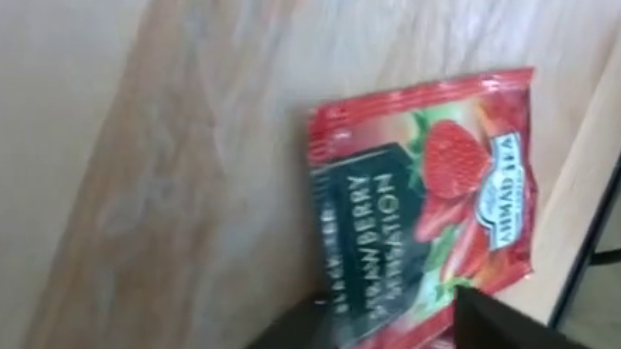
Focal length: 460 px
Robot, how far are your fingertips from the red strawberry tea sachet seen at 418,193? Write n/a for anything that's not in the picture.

29 millimeters

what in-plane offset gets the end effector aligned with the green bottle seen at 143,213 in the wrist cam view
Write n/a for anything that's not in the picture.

n/a

